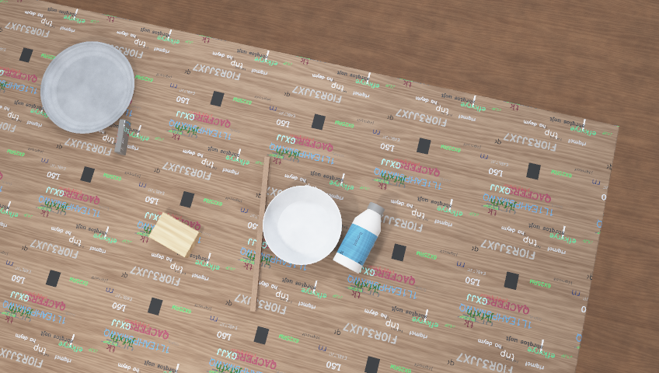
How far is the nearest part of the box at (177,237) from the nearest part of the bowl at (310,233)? Around 12.3 cm
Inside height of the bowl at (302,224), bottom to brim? Around 3.5 cm
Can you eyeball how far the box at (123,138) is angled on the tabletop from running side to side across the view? Around 84°
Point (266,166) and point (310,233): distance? Around 15.1 cm
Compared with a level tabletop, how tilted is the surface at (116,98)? Around 0°
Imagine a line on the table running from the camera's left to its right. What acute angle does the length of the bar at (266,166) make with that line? Around 86°
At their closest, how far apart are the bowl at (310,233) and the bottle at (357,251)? Around 0.7 cm
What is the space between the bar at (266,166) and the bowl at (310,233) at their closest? Around 1.6 cm
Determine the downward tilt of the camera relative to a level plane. Around 79°
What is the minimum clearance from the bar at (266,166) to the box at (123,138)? Around 27.2 cm
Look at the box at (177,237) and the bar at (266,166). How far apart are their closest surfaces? Around 10.6 cm
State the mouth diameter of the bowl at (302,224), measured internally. Around 14.0 cm
